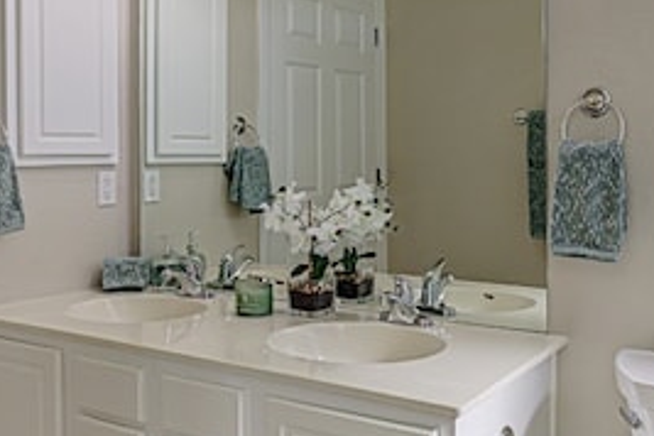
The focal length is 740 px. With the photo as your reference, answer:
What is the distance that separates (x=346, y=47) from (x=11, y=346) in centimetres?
123

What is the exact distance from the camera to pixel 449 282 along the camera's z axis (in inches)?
76.9

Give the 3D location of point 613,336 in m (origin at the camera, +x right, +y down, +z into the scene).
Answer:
(0.68, 0.28, 1.69)

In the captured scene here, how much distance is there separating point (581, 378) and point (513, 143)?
597 mm

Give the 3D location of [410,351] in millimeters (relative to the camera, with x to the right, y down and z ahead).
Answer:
(216, 327, 1848)

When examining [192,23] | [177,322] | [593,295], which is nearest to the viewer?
[593,295]

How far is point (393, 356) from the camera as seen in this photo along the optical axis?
6.22 feet

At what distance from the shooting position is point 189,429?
1752mm

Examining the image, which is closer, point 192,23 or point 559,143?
point 559,143

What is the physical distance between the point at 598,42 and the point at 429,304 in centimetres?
79

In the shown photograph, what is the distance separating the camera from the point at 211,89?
2425 millimetres

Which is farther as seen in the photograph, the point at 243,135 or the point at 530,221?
the point at 243,135

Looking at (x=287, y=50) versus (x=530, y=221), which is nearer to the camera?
(x=530, y=221)

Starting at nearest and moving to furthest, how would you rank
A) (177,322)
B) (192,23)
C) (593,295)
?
(593,295)
(177,322)
(192,23)

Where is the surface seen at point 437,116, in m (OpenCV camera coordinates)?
(0.30, -0.28, 1.95)

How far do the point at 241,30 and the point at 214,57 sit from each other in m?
0.14

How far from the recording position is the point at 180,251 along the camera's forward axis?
254cm

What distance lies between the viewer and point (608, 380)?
171 centimetres

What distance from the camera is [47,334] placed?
204 centimetres

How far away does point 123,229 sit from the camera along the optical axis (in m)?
2.68

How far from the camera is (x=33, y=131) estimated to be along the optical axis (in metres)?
2.37

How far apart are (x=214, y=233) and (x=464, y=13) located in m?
1.09

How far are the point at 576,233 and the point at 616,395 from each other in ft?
1.29
